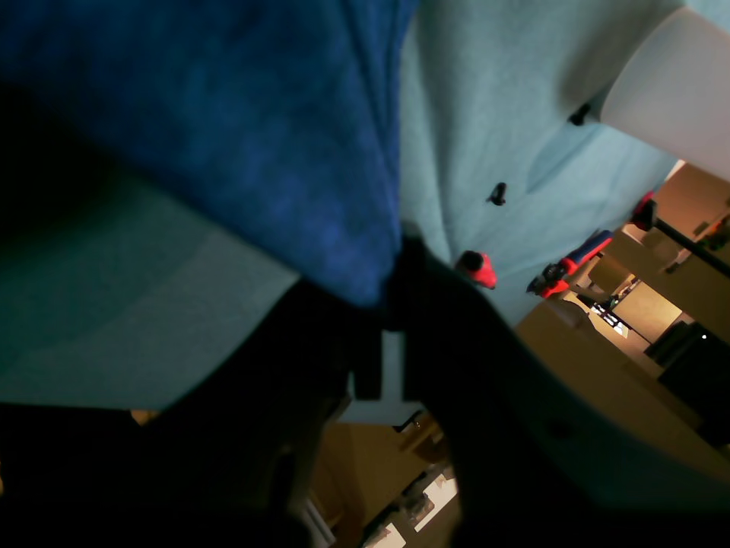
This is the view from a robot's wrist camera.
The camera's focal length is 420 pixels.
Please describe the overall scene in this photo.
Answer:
A dark gripper and a blue fabric-like item appear close to the camera, above a surface covered in pale blue-green cloth. A white object and a few small dark and red items rest on the cloth. The view is tilted, and a dim room with brown surfaces is visible in the background.
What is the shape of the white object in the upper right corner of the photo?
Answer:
Rounded, like a cylinder or cup.
The spot at pixel (0, 387) is how far from the camera?
Answer:
0.124 m
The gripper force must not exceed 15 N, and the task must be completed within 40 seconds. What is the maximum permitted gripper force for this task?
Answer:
The maximum permitted gripper force is 15 N.
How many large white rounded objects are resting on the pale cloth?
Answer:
One.
Estimate the distance that separates the spot at pixel (622, 94) and the white cup located at (725, 107).
Answer:
0.059 m
